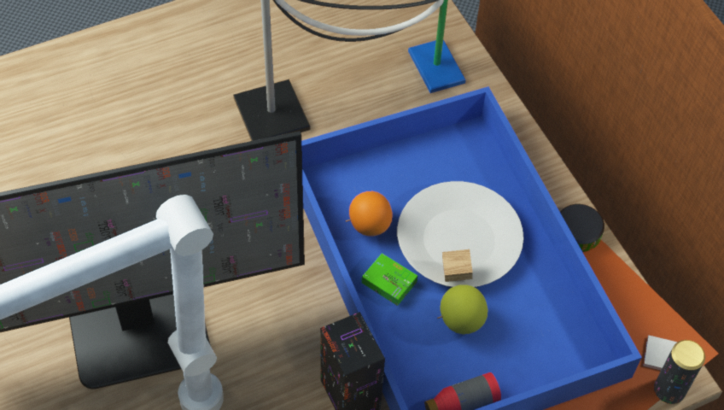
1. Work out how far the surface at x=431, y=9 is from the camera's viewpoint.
7.4 feet
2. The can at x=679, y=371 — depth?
6.4 feet
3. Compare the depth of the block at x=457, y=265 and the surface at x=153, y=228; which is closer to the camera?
the surface at x=153, y=228
